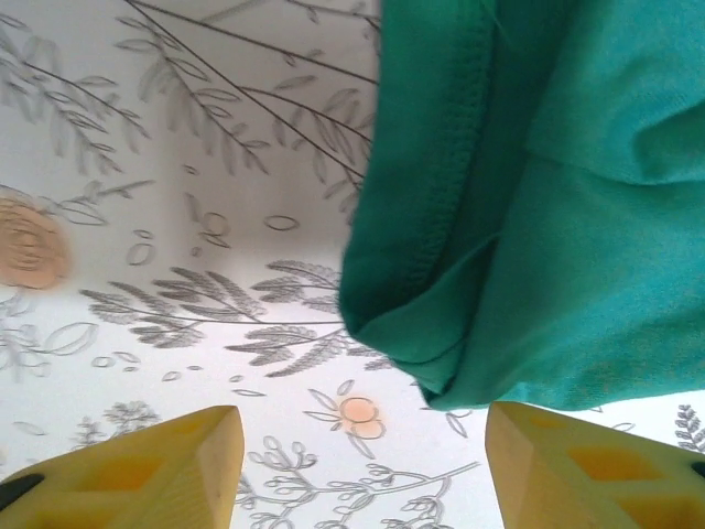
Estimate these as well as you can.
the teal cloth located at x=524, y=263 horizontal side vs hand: right
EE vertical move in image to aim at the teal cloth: up
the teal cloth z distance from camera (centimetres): 9
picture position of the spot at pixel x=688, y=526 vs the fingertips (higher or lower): lower
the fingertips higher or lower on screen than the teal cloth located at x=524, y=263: lower
